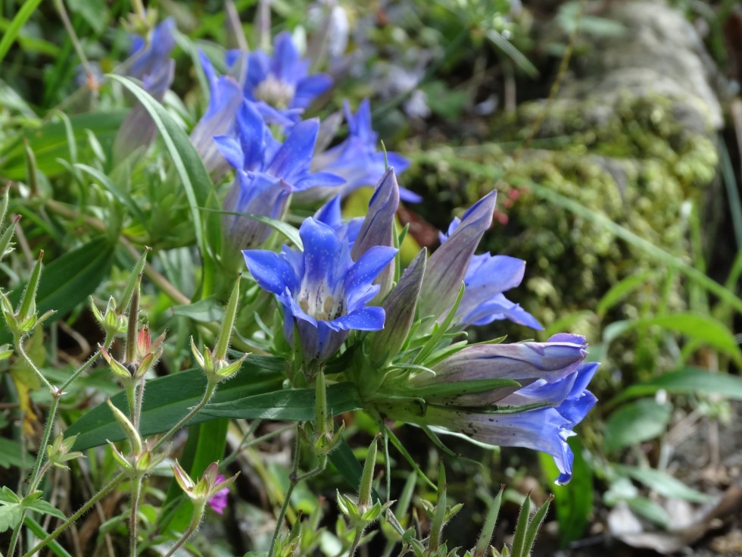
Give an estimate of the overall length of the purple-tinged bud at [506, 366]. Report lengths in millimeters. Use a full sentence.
The maximum extent of the purple-tinged bud at [506, 366] is roughly 43 mm.
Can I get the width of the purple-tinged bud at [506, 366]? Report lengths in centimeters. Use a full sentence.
Width-wise, the purple-tinged bud at [506, 366] comes in at 1.2 cm.
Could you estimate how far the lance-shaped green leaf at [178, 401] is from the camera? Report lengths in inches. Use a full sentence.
The depth of the lance-shaped green leaf at [178, 401] is 11.4 in.
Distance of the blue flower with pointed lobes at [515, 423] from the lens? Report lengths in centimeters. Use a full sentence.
The blue flower with pointed lobes at [515, 423] lies at roughly 29.2 cm from the camera.
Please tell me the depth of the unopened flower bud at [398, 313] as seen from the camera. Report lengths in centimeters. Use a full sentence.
The unopened flower bud at [398, 313] appears at a camera distance of 28.6 cm.
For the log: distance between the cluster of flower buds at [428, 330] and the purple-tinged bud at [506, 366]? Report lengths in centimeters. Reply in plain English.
Straight-line distance, the cluster of flower buds at [428, 330] to the purple-tinged bud at [506, 366]: 3.1 cm.
